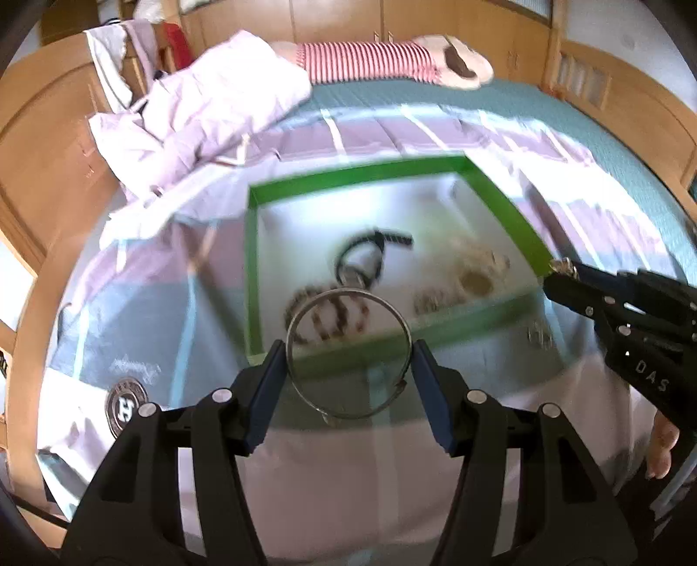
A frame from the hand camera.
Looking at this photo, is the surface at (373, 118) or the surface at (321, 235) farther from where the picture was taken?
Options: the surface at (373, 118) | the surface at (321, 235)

the surface at (373, 118)

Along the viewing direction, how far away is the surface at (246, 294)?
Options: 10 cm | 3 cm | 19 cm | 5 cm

19 cm

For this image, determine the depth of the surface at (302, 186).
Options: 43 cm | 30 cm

30 cm

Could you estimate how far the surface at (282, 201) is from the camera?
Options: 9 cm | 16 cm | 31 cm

31 cm

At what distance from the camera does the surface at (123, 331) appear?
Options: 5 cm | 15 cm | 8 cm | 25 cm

25 cm

